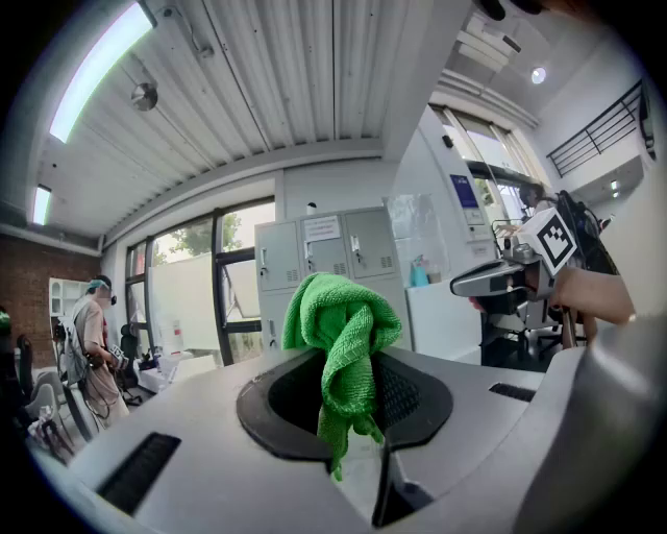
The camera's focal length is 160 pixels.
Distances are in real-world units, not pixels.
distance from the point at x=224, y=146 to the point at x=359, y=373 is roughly 209.5 cm
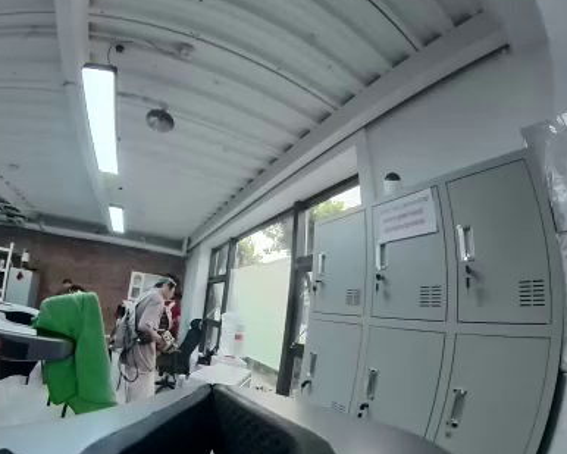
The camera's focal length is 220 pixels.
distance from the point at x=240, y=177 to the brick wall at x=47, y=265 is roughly 438.6 cm
